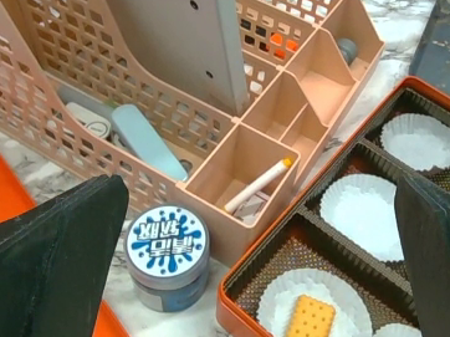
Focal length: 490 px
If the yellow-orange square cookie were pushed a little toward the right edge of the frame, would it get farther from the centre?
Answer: yes
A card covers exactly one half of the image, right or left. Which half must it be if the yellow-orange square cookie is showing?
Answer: left
